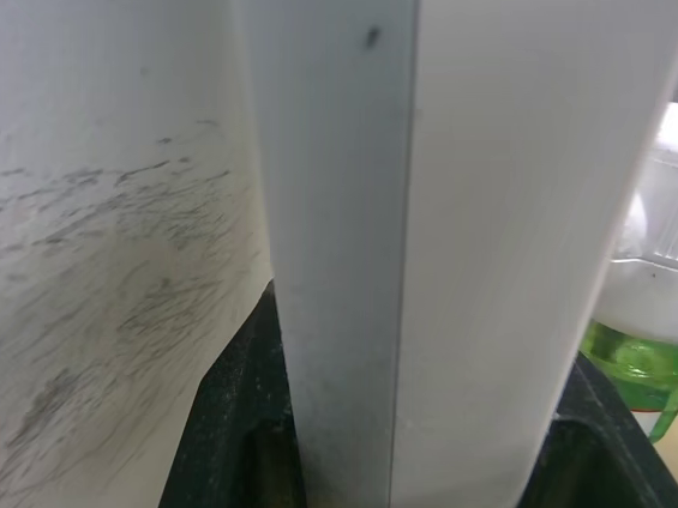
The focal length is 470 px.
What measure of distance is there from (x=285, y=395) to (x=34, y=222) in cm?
4.2

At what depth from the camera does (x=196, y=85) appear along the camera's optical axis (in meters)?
0.08

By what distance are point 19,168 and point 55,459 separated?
2.23 inches

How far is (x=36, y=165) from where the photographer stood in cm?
6.3

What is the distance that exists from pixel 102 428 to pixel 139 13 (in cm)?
7.7

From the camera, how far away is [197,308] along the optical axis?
0.365 feet

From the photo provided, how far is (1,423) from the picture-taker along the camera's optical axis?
7.4 centimetres

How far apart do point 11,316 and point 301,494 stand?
4.7 centimetres

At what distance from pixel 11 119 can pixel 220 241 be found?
0.06 metres

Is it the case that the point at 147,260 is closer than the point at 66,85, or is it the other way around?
the point at 66,85

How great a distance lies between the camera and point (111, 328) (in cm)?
8.7

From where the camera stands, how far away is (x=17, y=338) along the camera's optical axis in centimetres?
7.0

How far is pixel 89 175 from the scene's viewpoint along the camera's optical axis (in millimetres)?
71

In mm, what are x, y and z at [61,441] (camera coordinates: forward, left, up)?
(87, 50, -34)

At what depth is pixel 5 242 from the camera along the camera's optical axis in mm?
63

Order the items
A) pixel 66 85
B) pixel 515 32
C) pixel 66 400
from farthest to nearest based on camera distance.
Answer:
pixel 66 400, pixel 66 85, pixel 515 32

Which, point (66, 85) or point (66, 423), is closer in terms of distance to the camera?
point (66, 85)

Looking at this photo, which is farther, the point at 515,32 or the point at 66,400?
the point at 66,400

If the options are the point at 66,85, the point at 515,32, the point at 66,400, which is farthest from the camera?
the point at 66,400

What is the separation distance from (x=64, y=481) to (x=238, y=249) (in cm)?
5.9

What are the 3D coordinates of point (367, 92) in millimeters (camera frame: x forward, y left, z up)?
(37, -2, 13)

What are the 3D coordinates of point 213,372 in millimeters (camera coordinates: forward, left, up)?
(65, 17, -16)

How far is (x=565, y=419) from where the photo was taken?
5.8cm
